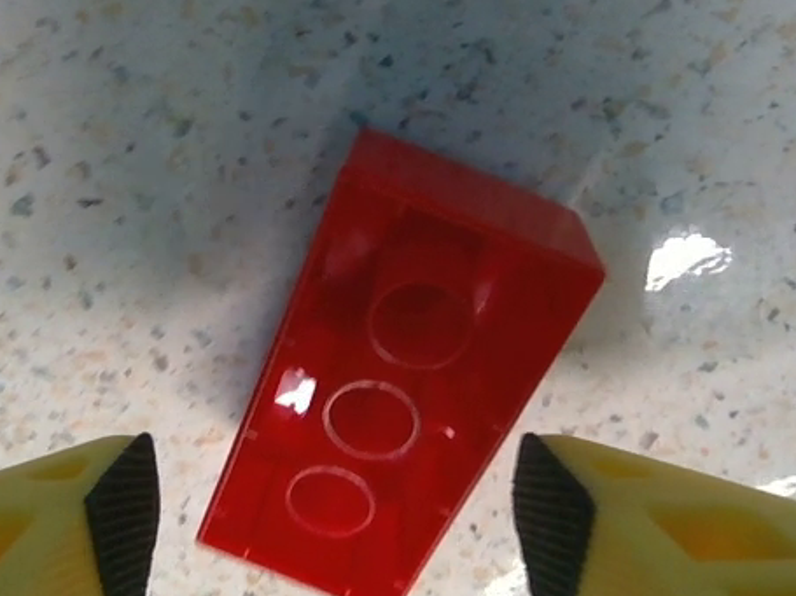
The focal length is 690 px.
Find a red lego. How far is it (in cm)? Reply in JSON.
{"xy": [403, 387], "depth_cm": 8.6}
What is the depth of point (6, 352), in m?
0.123
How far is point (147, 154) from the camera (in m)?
0.104
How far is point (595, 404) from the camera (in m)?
0.108
